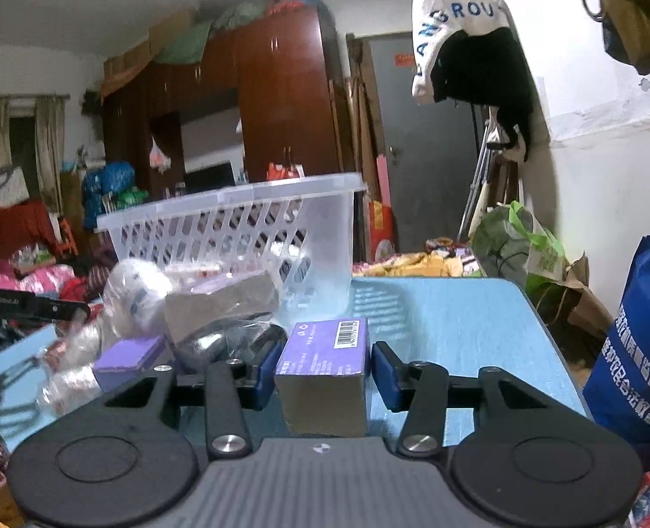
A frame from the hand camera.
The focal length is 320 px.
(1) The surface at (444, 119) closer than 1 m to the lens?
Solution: No
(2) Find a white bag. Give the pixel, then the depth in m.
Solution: (451, 29), 0.89 m
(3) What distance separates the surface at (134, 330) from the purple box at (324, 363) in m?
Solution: 0.14 m
